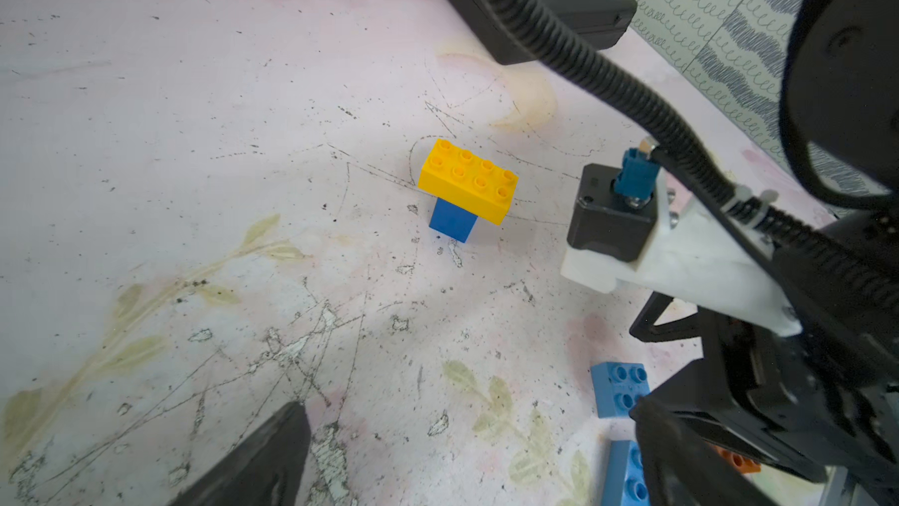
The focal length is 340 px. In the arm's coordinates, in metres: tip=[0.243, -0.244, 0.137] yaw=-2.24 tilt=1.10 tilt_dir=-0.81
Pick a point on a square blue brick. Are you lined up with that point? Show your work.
Square blue brick: pixel (619, 380)
Where the gripper would land if lowered vertically: (415, 450)
Offset right in the picture ≈ 0.131 m
Offset up in the picture ≈ 0.039 m
Picture right, in the arm's axes = (cos(yaw), sin(yaw)) = (cos(-2.24), sin(-2.24)) = (-0.620, -0.784)
Picture up, in the arm's axes = (-sin(yaw), cos(yaw)) = (0.784, -0.620)
Move = offset right × picture right + offset up × picture up = 0.131 × (-0.620, -0.784) + 0.039 × (0.784, -0.620) = (-0.051, -0.127) m
Target = tip + move = (0.243, -0.244) + (-0.051, -0.127) = (0.192, -0.371) m
Distance to move = √((-0.051)² + (-0.127)²) = 0.137 m
Lined up (within 0.02 m)? 0.137 ≥ 0.02, so no
